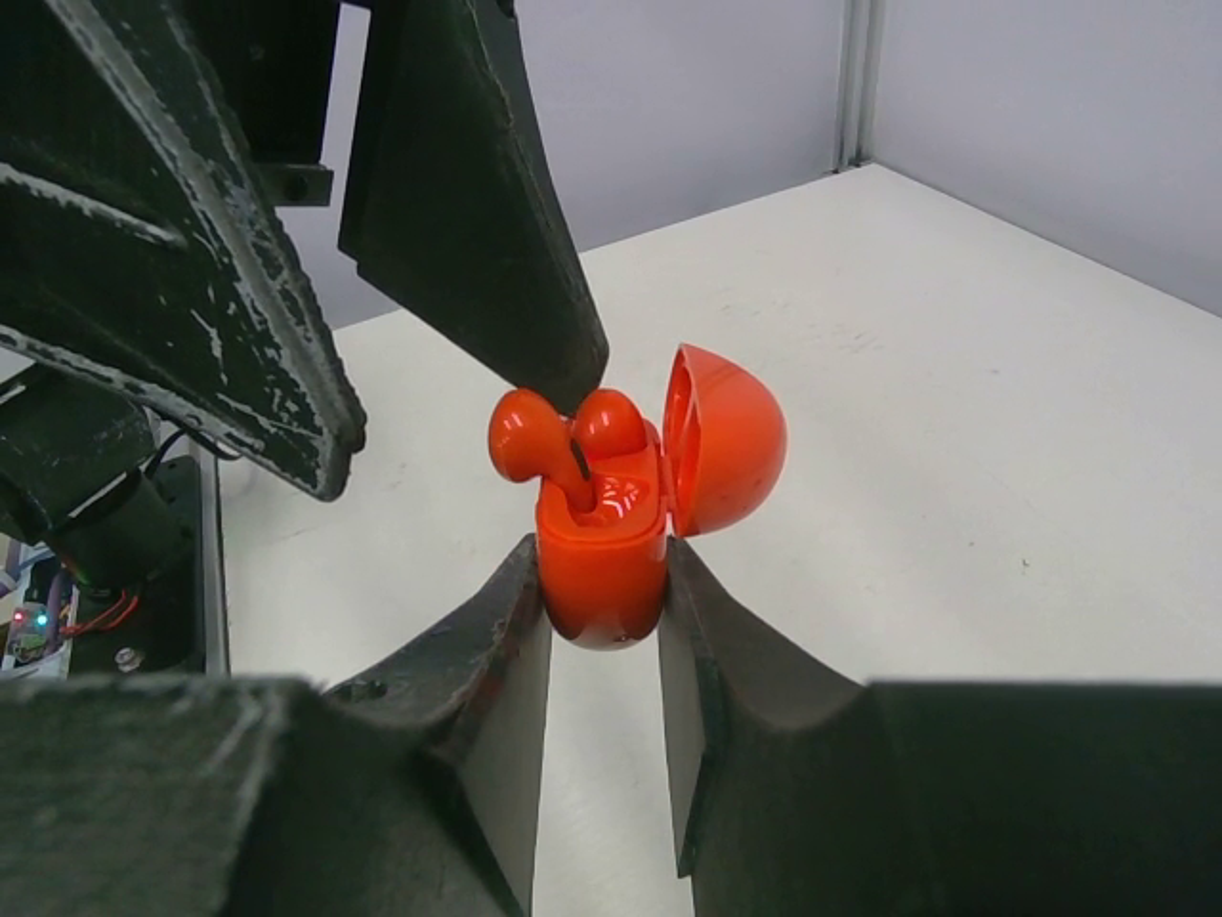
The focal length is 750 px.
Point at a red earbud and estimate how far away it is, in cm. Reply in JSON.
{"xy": [527, 434], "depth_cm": 11.4}
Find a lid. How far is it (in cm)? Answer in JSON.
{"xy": [722, 421], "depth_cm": 10.8}
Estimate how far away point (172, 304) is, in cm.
9.7
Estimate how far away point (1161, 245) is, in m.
0.58
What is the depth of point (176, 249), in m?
0.09
